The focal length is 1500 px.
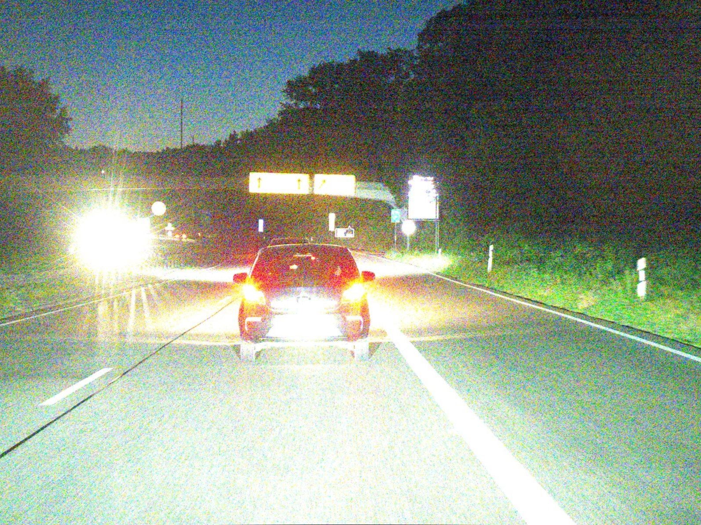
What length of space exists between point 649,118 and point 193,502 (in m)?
30.2

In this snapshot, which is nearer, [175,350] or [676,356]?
[676,356]

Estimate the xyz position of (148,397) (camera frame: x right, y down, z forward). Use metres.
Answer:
(-1.98, 1.31, 14.72)

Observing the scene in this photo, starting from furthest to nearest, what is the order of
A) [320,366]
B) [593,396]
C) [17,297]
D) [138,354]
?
[17,297] → [138,354] → [320,366] → [593,396]

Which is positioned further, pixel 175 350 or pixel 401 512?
pixel 175 350

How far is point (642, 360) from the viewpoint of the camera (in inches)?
732

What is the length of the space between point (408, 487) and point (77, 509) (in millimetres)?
2048

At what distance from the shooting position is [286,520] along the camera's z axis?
815 cm

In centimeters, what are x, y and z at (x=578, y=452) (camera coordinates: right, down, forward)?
(163, 135, 1072)

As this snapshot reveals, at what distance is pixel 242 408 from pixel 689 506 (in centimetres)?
588

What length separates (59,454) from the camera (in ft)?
35.4

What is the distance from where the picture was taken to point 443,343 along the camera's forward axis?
21636 mm

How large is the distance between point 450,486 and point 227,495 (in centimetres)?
140

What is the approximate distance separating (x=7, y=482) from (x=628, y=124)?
29648mm

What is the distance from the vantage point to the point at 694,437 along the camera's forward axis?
11.6m

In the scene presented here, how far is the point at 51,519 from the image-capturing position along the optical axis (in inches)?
326

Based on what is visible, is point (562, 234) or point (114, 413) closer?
point (114, 413)

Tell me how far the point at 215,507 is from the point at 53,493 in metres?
1.17

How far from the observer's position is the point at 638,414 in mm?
12931

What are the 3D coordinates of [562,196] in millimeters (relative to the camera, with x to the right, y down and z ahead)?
(8086, -2505, 57365)

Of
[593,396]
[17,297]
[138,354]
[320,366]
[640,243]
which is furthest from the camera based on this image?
[640,243]

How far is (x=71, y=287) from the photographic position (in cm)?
4026

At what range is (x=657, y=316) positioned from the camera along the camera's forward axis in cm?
2504
